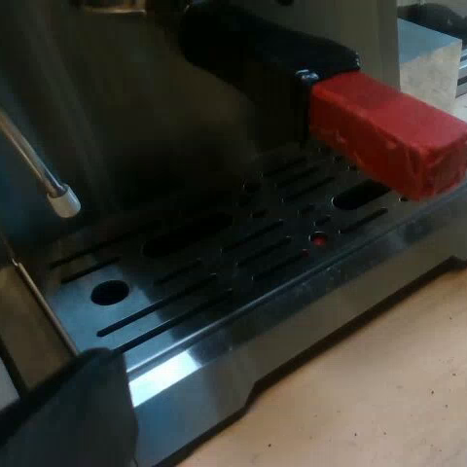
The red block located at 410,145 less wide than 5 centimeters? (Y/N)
Y

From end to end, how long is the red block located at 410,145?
approximately 4.8 centimeters

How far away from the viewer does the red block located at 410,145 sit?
approximately 14.6 centimeters

